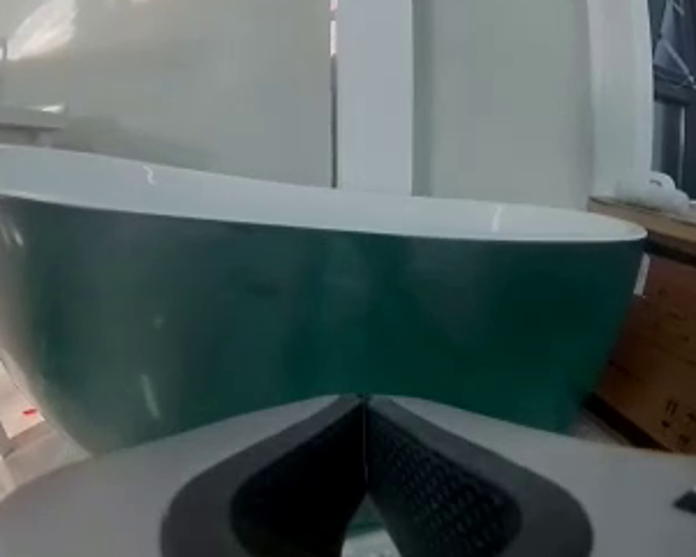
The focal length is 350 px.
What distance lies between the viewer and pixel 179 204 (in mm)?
808

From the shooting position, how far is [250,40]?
0.92 metres

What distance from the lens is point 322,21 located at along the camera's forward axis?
91.4 centimetres

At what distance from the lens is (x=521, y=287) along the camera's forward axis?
14.68 inches

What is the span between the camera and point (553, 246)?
0.37m

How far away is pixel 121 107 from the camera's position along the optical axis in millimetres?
939

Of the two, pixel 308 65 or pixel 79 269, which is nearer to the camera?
pixel 79 269

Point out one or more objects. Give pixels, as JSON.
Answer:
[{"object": "green bathtub", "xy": [276, 306]}]

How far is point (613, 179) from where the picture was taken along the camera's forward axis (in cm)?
106.4

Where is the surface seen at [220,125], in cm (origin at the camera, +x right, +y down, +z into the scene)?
(-40.6, -47.1, 99.9)

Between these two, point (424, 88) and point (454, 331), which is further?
point (424, 88)

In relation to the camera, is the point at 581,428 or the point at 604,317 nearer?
the point at 604,317

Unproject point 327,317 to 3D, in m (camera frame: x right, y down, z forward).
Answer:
(-0.019, 0.036, 0.320)

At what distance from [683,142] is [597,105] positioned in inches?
33.13

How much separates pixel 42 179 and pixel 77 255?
0.55 metres

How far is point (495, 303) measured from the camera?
0.37 metres

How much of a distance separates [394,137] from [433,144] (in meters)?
0.23

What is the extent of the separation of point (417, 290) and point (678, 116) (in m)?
2.08
